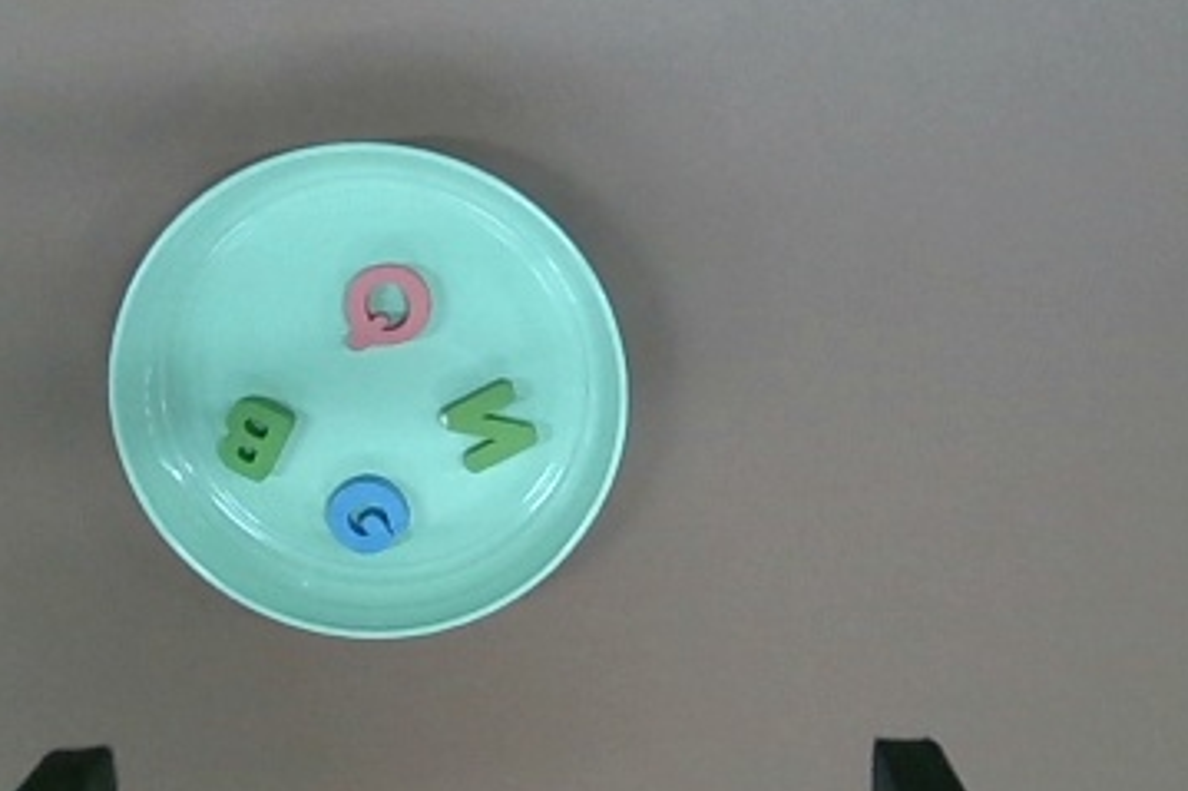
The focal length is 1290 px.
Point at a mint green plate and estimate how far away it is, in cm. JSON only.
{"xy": [282, 378], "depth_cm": 51.0}
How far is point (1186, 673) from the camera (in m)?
0.549
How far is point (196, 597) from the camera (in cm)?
53.4
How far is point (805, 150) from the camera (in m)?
0.497
